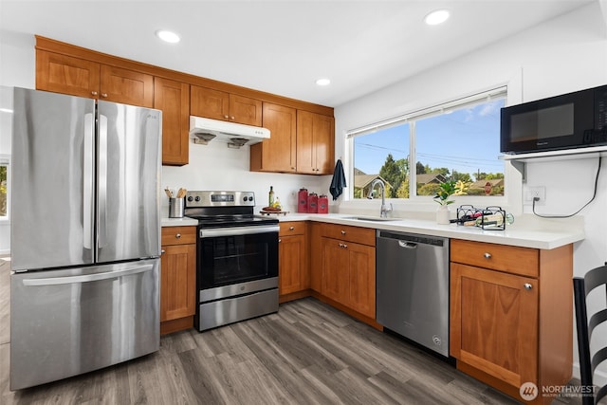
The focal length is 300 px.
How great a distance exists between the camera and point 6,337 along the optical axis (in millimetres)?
2387

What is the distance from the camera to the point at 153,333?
84.1 inches

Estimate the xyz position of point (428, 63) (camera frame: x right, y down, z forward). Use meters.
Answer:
(1.11, -1.24, 2.63)

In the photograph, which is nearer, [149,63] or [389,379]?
[389,379]

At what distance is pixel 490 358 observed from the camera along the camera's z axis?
1769 millimetres

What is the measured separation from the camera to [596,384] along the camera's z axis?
1817 mm

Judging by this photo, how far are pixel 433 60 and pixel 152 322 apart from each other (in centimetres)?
311

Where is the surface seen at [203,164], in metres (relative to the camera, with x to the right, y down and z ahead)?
(-1.11, -0.42, 3.27)

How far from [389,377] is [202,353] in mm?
1346

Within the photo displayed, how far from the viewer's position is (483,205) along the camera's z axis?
7.93 feet

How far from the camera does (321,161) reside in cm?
388

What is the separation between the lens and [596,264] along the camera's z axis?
1811 mm

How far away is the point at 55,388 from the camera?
5.96 ft

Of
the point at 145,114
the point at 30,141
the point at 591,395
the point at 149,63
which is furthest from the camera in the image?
the point at 149,63

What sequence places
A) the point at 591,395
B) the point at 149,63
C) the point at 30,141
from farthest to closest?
1. the point at 149,63
2. the point at 30,141
3. the point at 591,395

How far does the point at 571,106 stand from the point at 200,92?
9.56 ft

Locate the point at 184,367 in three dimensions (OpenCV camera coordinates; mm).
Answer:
(-818, 1134, 2027)

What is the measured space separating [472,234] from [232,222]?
6.30 feet

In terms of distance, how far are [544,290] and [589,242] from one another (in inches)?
23.3

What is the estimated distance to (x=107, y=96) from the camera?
2.48 m

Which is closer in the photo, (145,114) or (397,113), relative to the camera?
(145,114)

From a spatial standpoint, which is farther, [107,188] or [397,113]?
[397,113]

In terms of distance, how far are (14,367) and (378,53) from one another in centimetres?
327
